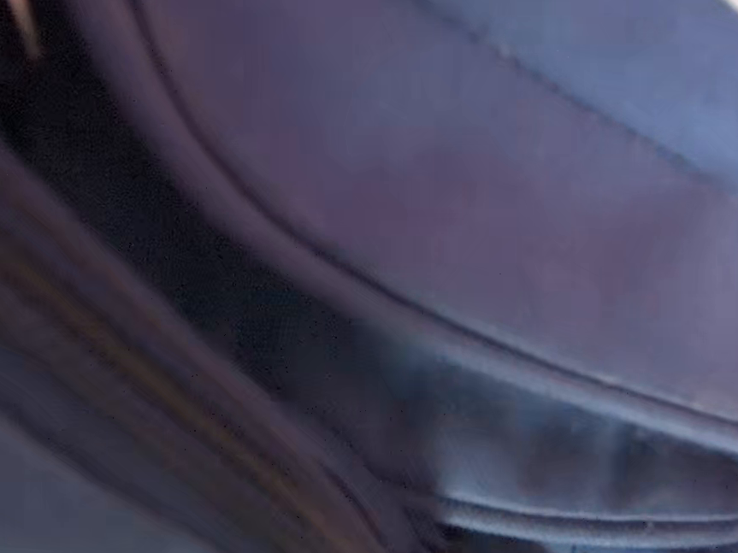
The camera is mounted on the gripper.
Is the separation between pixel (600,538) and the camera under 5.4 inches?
Yes.
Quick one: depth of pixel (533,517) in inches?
4
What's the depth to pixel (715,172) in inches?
3
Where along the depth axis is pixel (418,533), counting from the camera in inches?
4
